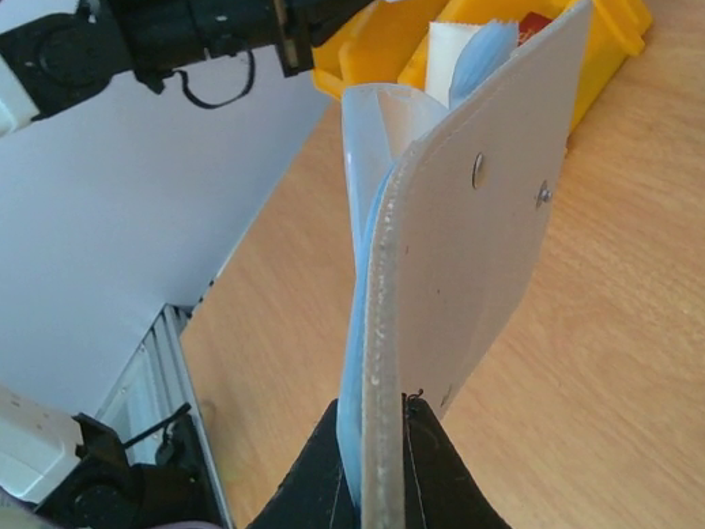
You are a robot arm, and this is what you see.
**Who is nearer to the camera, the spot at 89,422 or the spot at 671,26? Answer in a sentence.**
The nearer one is the spot at 671,26.

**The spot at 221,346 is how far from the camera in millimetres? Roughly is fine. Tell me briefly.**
About 651 mm.

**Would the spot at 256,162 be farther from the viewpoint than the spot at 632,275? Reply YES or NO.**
YES

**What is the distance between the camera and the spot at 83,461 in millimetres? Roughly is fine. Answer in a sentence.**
I'd estimate 468 mm.

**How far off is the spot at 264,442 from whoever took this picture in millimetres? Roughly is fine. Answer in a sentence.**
It's roughly 524 mm from the lens.

